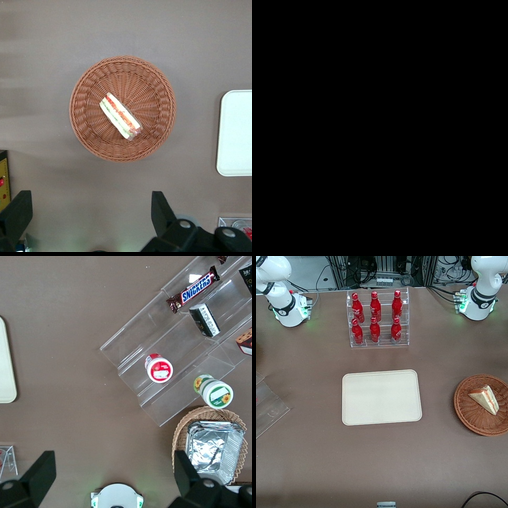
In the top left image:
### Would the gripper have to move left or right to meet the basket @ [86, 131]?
Left, no doubt.

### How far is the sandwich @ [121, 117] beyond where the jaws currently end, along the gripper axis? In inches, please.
14 in or so.

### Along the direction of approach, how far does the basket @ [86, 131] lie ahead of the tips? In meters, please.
Around 0.44 m forward.

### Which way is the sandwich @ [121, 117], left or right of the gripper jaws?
Right, no doubt.

